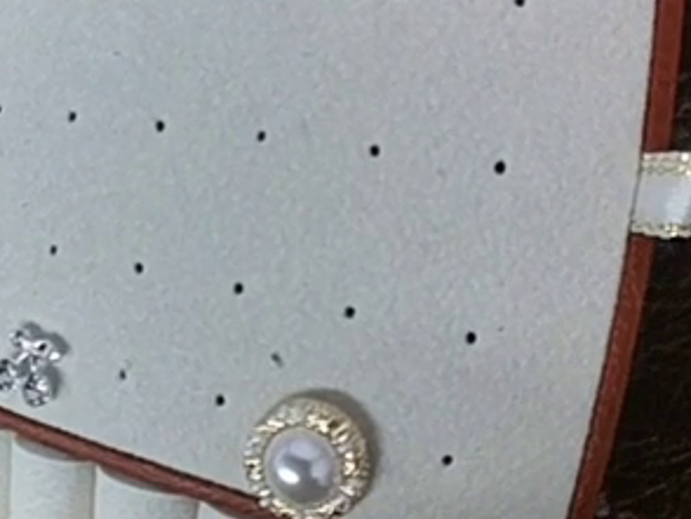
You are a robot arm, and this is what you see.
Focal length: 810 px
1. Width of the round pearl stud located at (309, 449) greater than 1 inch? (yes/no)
No.
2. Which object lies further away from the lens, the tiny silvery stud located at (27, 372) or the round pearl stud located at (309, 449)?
The tiny silvery stud.
